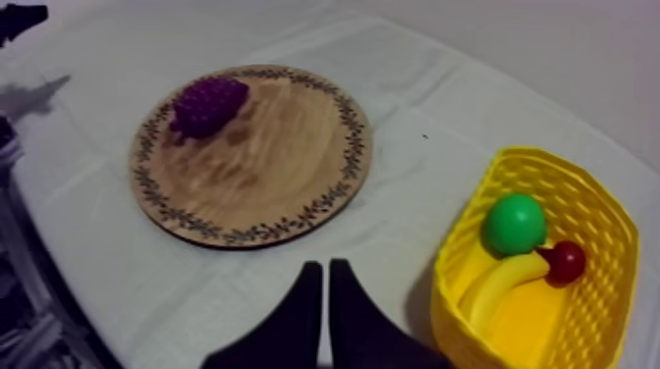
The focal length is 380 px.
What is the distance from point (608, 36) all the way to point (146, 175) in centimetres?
69.2

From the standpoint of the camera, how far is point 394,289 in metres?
0.361

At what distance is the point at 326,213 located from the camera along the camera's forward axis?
395mm

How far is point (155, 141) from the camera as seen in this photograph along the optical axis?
0.448 metres

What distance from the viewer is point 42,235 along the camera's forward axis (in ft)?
1.161

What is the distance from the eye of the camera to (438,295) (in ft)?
0.846

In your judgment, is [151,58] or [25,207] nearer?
[25,207]

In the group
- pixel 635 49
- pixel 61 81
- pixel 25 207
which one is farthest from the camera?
pixel 61 81

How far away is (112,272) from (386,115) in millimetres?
392

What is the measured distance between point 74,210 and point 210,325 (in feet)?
0.766

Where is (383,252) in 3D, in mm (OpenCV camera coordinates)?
(43, 67, 383)

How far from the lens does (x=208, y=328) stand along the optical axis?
32.1cm

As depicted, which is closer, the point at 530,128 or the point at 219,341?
the point at 219,341

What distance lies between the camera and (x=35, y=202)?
0.380 metres

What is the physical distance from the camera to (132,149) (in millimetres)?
434

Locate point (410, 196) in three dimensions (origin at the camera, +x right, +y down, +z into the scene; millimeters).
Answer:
(78, 11, 429)

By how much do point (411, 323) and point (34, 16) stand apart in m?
0.625

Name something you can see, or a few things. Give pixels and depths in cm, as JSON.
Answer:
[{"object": "basket", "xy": [462, 285], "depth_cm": 35.9}, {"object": "small red fruit", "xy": [567, 260], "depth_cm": 34.5}, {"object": "board", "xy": [264, 162], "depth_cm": 44.2}, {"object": "banana", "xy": [501, 285], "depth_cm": 33.4}, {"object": "green round fruit", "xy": [514, 224], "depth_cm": 35.2}, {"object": "grapes", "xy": [208, 105], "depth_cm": 44.2}]
